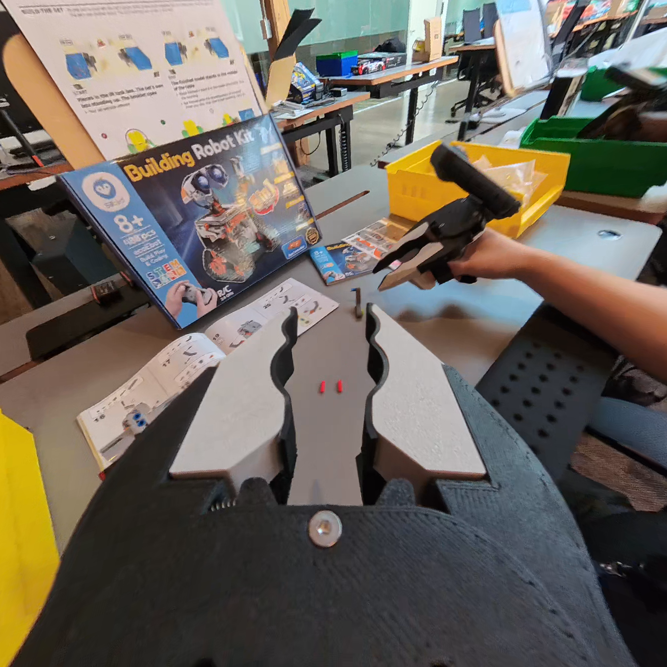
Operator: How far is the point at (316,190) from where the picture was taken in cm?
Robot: 81.5 centimeters.
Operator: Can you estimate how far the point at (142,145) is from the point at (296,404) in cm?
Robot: 45.5 centimeters.
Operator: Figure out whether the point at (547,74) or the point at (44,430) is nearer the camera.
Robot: The point at (44,430).
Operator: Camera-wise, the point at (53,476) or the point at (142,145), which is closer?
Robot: The point at (53,476).
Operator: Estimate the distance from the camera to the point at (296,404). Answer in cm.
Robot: 34.6 centimeters.
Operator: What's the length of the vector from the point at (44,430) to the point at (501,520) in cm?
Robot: 50.5 centimeters.
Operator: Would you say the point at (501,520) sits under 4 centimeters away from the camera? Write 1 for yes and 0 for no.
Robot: 0
